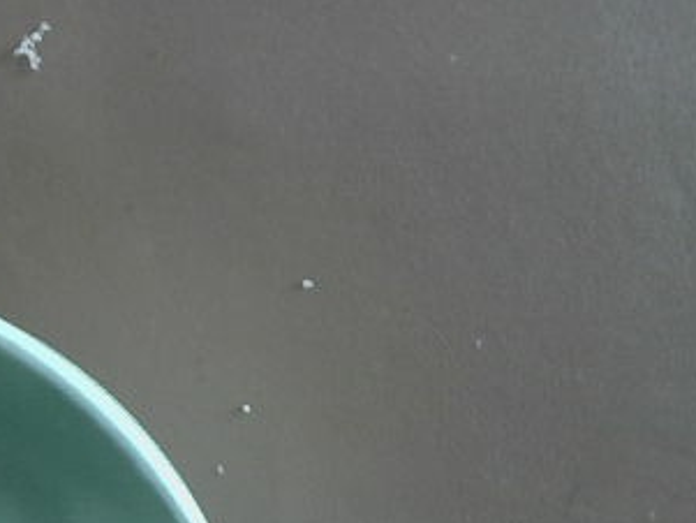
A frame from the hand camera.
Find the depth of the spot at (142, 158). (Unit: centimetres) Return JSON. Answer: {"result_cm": 18.4}
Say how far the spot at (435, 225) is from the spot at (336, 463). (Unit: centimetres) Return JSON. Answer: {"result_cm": 4.4}
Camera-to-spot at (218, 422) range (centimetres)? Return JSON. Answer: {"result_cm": 18.6}
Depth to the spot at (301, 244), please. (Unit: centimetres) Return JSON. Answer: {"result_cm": 18.6}
